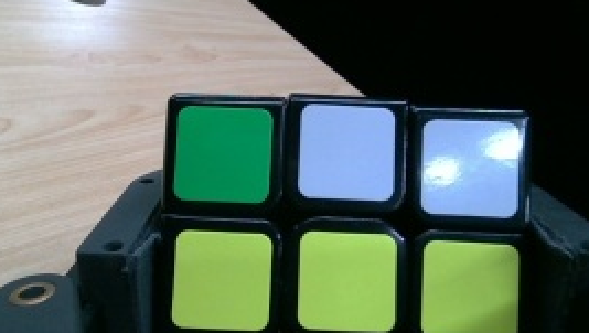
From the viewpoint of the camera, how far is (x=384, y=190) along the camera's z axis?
0.082 m

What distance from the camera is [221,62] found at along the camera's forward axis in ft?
1.446

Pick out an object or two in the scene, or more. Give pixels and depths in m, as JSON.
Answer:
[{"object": "cube", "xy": [345, 294], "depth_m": 0.079}]

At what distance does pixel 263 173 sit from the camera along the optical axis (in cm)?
8.3

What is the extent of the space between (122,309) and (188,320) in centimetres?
1.2

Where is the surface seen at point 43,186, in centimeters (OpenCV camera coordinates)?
(-12.3, 1.0, 22.7)

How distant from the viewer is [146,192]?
93 mm

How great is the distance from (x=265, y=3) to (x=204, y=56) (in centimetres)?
104.2

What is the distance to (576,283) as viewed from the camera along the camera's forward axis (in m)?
0.071

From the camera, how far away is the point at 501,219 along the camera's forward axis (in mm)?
80

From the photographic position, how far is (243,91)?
0.417 metres

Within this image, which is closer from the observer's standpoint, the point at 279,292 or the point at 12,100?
the point at 279,292

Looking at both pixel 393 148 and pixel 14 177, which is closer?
pixel 393 148

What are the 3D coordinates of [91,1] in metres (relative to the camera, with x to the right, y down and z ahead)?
(-0.175, -0.143, 0.412)

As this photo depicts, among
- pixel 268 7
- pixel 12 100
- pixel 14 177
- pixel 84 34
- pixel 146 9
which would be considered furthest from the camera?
pixel 268 7

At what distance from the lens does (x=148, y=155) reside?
0.286 meters

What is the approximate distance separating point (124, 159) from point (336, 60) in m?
1.093

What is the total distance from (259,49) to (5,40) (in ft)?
0.845
